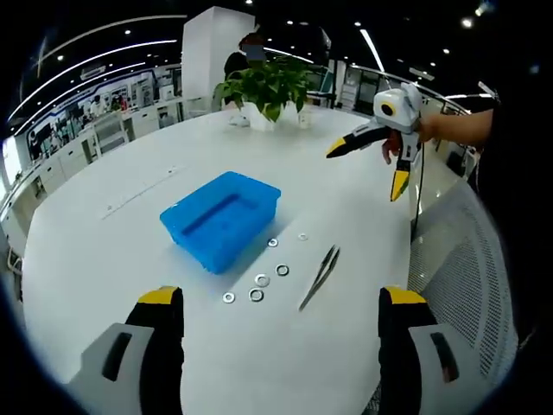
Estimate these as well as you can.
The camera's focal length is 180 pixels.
[INFO] camera range to the point at (230, 230): 29.0 centimetres.
[INFO] the point at (153, 92) vs the point at (166, 109) closest: The point at (153, 92).
[INFO] viewer distance to the point at (375, 322): 18.2 centimetres.
